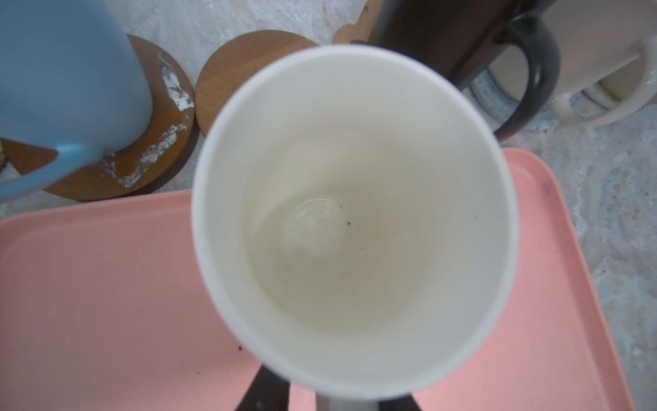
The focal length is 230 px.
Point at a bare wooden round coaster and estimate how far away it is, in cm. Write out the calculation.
Location: (245, 71)
Edge pixels: (194, 105), (287, 31)
Apparent size = √((287 − 194)² + (105 − 31)²) = 119 px
Real size ≈ 8.6 cm
Depth = focal length × real size ÷ apparent size = 230 × 8.6 ÷ 119 = 16.6 cm
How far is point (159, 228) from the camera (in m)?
0.14
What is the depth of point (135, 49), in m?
0.15
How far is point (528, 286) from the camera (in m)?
0.17
